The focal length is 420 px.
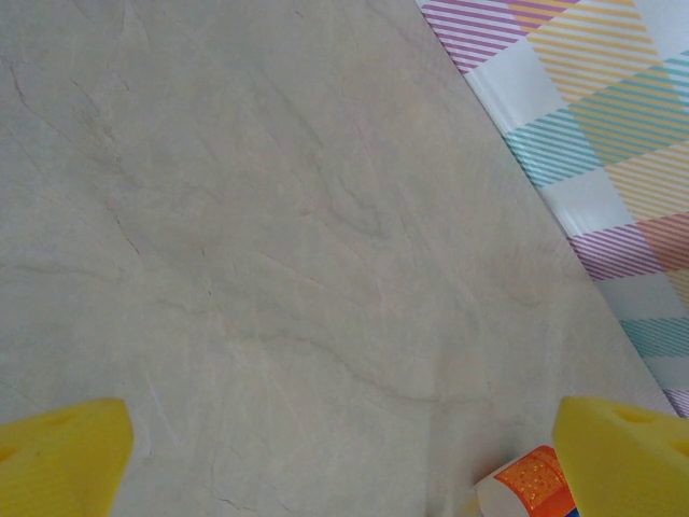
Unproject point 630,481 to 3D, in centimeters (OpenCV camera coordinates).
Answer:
(4.9, 3.8, 7.1)

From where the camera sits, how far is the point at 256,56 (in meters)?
0.332

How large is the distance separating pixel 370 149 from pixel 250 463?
27.4cm

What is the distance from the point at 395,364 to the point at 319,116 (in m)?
0.221

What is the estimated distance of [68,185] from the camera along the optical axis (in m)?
0.245

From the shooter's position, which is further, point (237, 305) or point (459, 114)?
point (459, 114)

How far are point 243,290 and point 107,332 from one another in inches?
3.48

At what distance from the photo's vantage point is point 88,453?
0.078 metres

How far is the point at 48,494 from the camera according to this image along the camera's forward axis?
0.068 meters

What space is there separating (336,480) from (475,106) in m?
0.418

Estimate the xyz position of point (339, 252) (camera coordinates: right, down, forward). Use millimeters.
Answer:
(1, -6, 347)

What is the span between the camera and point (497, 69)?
1.518 ft

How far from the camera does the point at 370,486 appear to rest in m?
0.329

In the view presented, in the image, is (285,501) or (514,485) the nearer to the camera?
(285,501)

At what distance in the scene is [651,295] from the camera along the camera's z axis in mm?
569

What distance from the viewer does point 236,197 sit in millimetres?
304

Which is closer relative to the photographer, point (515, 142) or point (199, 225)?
point (199, 225)

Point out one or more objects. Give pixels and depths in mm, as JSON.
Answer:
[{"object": "orange bottle", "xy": [524, 488], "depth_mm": 357}]
